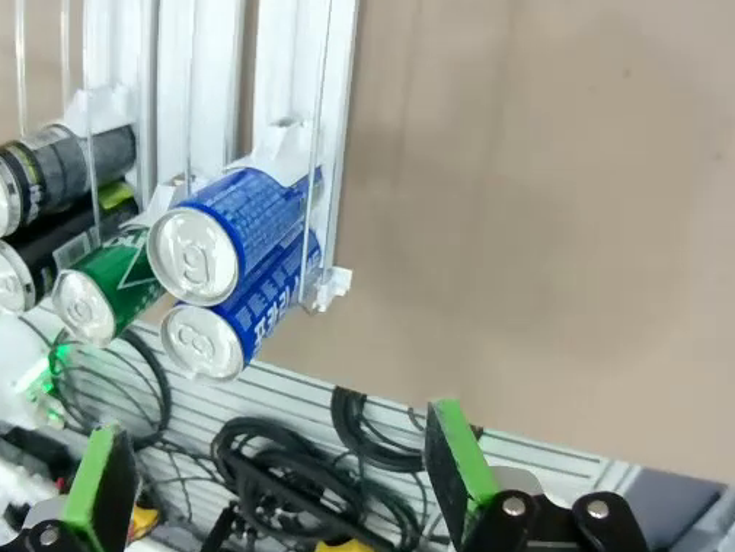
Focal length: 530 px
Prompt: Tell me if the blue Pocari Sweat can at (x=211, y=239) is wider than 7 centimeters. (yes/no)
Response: No.

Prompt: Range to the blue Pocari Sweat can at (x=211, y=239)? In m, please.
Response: Approx. 0.244 meters.

